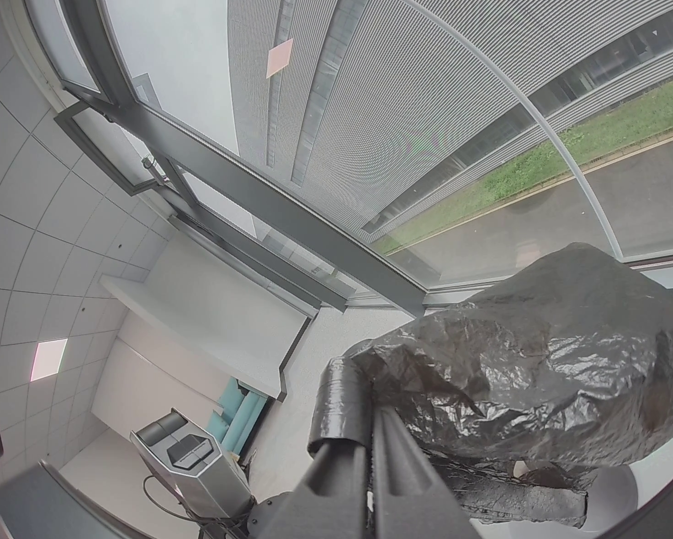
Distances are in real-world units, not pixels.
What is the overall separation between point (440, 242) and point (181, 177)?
87.05 inches

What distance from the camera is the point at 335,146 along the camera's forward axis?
2.165ft

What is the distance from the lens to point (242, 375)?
2.95 m

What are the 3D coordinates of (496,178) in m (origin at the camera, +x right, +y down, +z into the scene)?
(0.352, -0.210, 0.437)

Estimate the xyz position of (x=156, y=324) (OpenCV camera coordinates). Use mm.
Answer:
(-2533, 736, 2860)

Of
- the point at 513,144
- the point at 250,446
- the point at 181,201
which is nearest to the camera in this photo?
the point at 513,144

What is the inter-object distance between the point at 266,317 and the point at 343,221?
299.6 centimetres

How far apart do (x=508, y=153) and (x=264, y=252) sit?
2466 mm

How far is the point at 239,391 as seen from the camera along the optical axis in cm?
344.3

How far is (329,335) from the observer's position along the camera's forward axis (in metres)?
2.60

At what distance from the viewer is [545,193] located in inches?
14.95

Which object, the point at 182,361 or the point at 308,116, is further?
the point at 182,361

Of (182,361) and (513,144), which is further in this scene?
(182,361)

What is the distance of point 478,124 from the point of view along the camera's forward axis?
36.3 cm

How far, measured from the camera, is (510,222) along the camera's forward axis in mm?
516

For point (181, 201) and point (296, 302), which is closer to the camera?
point (181, 201)

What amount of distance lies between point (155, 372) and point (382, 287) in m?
4.52

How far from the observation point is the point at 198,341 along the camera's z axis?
3.01 meters

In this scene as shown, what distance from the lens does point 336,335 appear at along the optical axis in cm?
240.8

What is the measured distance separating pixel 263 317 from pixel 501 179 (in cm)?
365.8

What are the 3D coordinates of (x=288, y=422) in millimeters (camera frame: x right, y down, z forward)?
(-547, 1624, 2254)

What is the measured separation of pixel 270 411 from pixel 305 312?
1.65m

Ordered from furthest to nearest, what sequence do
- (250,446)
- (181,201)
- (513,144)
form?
(250,446)
(181,201)
(513,144)
